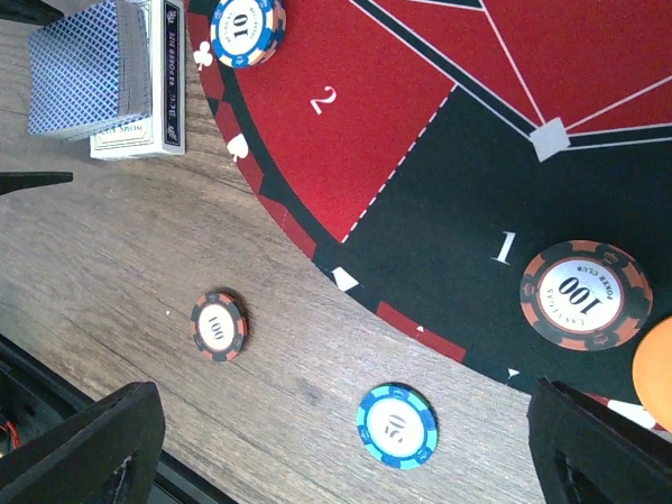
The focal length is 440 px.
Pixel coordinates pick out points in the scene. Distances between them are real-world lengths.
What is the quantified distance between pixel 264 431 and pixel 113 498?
176 mm

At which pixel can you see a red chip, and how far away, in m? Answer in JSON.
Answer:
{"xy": [219, 324], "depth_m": 0.249}

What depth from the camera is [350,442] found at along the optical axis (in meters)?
0.222

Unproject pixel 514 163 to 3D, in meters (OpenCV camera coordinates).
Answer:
(0.072, -0.036, 0.176)

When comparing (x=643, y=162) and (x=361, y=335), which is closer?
(x=643, y=162)

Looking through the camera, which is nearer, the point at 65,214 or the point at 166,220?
the point at 166,220

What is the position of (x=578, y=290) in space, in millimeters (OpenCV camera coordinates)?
(87, 14, 156)

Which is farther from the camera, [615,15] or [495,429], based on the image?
[495,429]

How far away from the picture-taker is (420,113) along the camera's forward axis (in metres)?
0.193

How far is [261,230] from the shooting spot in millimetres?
239

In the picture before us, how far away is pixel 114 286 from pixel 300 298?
15.0 centimetres

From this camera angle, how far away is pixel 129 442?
0.266 ft

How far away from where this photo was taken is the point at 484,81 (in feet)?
0.590

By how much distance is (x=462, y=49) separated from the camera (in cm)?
18.3

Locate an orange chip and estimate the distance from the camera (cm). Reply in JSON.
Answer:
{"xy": [671, 367], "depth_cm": 15.2}

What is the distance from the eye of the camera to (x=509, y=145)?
17.7cm

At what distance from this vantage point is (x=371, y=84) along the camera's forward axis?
202 mm

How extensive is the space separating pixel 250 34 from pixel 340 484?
23.3 cm

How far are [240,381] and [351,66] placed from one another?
7.08 inches
